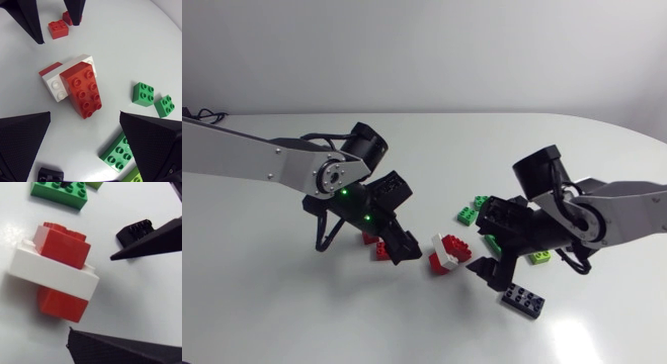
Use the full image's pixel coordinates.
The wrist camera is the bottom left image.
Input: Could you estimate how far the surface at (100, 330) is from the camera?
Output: 19.4 cm
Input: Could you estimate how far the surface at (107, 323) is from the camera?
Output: 20.1 cm
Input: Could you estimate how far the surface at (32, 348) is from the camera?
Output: 15.2 cm
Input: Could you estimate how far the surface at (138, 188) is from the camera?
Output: 35.7 cm
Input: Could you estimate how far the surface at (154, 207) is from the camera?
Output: 35.8 cm
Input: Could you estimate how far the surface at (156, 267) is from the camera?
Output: 28.2 cm
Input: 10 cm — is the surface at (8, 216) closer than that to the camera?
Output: Nope
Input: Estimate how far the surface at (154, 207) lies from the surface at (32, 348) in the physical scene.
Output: 32.1 cm
